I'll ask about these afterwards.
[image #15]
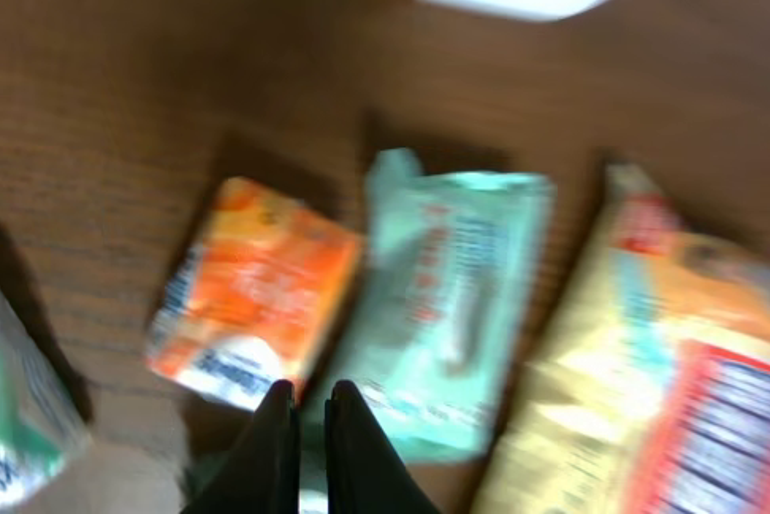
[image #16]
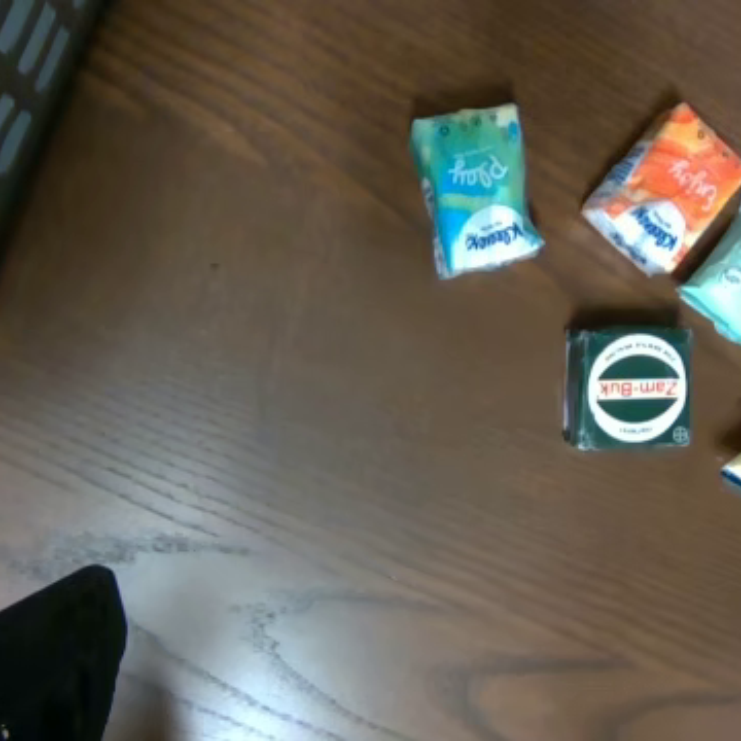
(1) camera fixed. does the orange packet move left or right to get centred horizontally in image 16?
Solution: Left.
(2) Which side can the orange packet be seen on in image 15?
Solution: Left.
